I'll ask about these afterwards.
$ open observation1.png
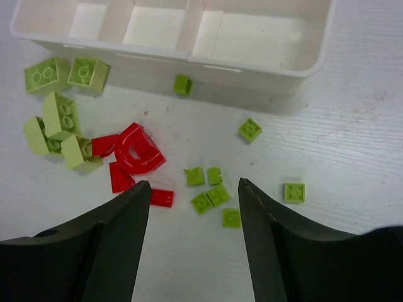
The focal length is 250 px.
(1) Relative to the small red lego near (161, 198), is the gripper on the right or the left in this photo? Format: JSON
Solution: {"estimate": "right"}
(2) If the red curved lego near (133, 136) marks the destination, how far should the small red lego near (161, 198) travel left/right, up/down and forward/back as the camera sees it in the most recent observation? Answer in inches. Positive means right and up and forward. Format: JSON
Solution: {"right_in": -1.1, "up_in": 2.3, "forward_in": 0.4}
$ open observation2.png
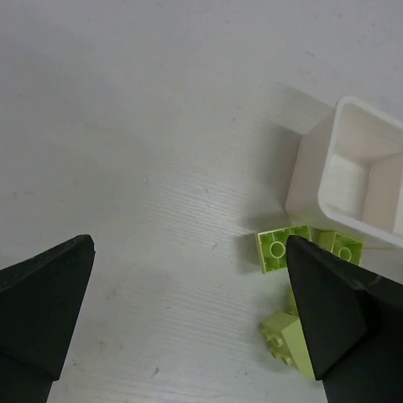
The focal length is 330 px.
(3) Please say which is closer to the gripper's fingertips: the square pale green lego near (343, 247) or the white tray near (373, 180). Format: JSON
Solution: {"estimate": "square pale green lego"}
